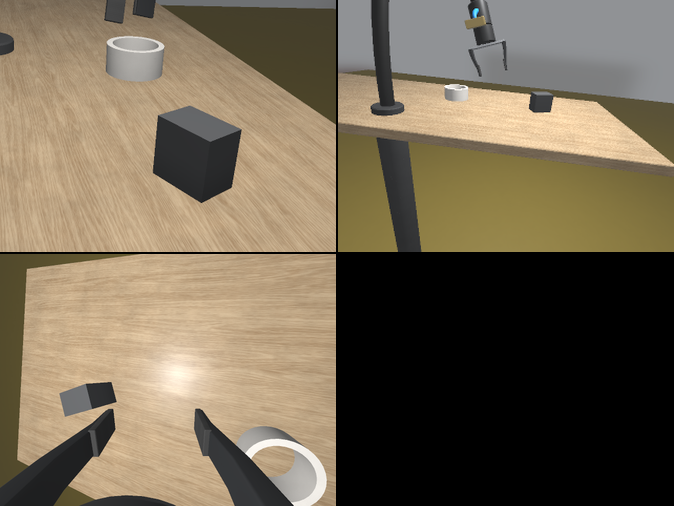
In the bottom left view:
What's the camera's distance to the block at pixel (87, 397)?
Roughly 25.3 centimetres.
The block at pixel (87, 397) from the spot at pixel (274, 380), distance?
Roughly 32.4 centimetres.
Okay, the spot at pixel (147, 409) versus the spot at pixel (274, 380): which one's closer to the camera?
The spot at pixel (274, 380).
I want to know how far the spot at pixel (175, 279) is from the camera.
Roughly 26.6 centimetres.
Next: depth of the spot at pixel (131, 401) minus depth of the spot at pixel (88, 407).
Roughly 5.2 centimetres.
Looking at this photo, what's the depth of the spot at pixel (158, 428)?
Roughly 28.7 centimetres.
